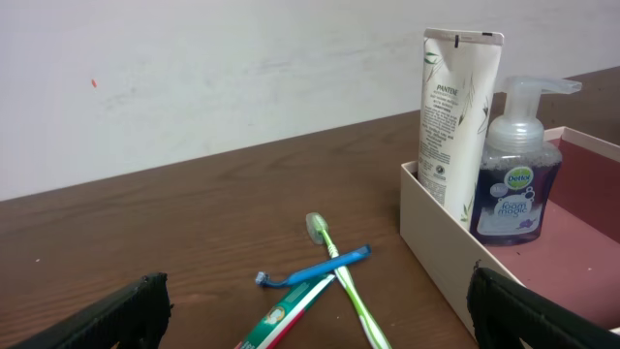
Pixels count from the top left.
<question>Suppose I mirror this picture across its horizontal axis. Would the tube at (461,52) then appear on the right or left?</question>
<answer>right</answer>
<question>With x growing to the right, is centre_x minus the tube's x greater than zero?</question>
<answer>no</answer>
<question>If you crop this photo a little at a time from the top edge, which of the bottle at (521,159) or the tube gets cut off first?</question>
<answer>the tube</answer>
